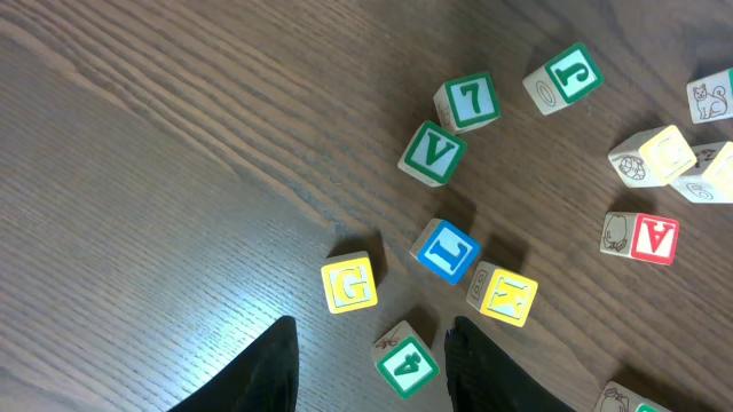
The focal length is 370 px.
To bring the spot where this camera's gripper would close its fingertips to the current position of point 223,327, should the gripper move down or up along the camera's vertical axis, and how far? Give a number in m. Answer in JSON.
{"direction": "down", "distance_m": 0.049}

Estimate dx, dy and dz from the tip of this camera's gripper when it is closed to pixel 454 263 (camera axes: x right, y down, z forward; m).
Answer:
(0.053, 0.001, 0.133)

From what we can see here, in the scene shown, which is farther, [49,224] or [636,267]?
[636,267]

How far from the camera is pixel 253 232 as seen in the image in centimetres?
25.2

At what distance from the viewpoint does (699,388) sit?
269mm

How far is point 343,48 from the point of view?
0.836 ft

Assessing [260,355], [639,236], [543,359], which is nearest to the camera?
[260,355]

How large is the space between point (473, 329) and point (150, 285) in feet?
0.784

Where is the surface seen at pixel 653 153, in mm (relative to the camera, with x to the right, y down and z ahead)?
(181, -33, 235)

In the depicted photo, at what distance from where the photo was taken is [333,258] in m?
0.249

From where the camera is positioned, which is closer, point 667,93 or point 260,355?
point 260,355

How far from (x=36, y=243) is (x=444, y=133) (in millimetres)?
278

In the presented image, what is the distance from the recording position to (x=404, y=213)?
258 millimetres

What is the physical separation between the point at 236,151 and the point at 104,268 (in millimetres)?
118

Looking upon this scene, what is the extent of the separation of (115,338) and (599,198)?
35.0 centimetres

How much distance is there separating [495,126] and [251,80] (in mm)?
171

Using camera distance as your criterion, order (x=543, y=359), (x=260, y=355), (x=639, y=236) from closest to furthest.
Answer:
(x=260, y=355) < (x=639, y=236) < (x=543, y=359)

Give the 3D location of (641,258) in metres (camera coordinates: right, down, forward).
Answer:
(0.174, 0.033, 0.235)

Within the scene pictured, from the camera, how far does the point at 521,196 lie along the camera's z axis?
10.30 inches

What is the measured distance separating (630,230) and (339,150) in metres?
0.197

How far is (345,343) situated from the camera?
0.256 metres

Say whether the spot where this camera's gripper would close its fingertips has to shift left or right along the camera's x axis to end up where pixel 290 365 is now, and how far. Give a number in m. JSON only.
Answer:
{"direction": "left", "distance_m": 0.018}

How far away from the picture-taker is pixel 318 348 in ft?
0.838

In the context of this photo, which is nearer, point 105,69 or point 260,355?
point 260,355

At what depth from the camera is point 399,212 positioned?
0.257 m

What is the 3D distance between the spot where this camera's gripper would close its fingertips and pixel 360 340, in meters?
0.172

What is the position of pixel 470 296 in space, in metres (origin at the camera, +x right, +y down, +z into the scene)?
(0.068, 0.061, 0.251)
